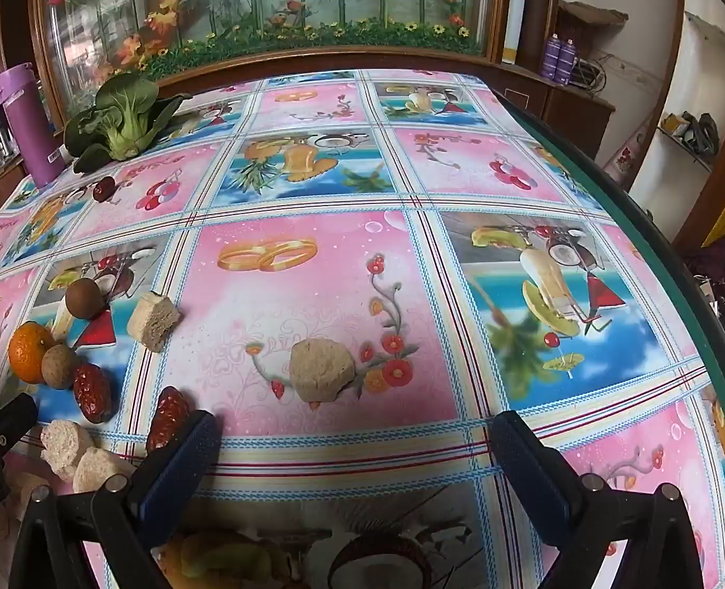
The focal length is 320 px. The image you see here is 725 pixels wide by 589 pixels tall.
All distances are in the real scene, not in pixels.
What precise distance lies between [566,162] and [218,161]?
34.6cm

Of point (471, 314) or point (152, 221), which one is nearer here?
point (471, 314)

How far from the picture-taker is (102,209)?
0.210 m

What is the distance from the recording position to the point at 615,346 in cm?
13.2

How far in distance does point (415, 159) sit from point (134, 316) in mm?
222

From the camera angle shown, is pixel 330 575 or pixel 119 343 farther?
pixel 119 343

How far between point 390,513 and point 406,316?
0.269 feet

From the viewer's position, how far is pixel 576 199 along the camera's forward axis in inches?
8.92

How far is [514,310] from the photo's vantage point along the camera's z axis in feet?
0.477

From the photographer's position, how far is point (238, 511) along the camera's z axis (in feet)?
0.280

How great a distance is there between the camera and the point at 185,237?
0.175 m

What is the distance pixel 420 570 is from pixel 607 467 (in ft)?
0.292

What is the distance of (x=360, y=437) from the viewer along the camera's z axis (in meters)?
0.106

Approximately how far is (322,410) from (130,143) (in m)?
0.352

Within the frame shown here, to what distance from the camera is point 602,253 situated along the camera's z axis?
0.594 feet

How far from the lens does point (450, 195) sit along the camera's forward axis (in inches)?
8.14

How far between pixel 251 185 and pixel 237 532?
20.8 centimetres

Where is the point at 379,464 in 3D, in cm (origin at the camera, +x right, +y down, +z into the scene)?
(0.6, 5.8, 10.0)

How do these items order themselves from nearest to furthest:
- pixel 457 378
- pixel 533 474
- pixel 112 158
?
pixel 533 474, pixel 457 378, pixel 112 158

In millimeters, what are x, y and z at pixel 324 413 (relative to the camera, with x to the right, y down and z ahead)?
(-14, 43, 112)

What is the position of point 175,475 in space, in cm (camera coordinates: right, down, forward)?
(-5.2, 4.9, 6.8)

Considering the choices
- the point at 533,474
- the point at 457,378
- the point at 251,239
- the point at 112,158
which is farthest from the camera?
the point at 112,158
